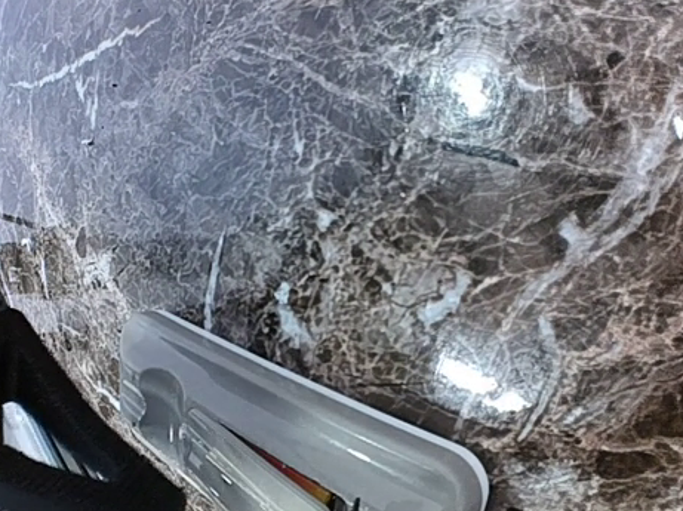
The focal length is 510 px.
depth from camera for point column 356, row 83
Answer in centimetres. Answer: 11.6 centimetres
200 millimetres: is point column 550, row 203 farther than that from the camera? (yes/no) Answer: No
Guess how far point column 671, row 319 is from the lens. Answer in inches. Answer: 2.9 inches
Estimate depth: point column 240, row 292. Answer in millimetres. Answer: 147 millimetres
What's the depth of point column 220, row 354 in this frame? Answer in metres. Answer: 0.141 metres
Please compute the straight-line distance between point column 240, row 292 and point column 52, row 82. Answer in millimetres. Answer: 226 millimetres
